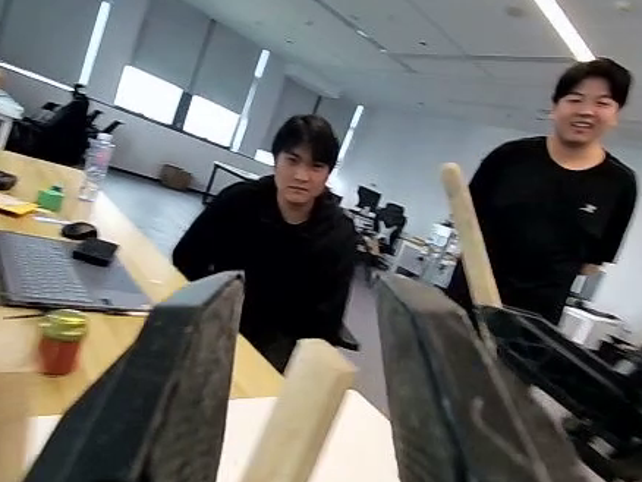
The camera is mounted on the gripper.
estimated 3D distance, the surface at <399, 432> to the surface at <290, 154>: 39.8 in
depth to the surface at <15, 208>: 39.5 in
far object the surface at <399, 432> vs the surface at <613, 197>: The surface at <613, 197>
the surface at <40, 214> camera range: 41.3 in
estimated depth of the surface at <290, 154>: 41.5 in
depth reading for the surface at <96, 388>: 2.4 in
camera depth of the surface at <452, 349>: 2.6 in
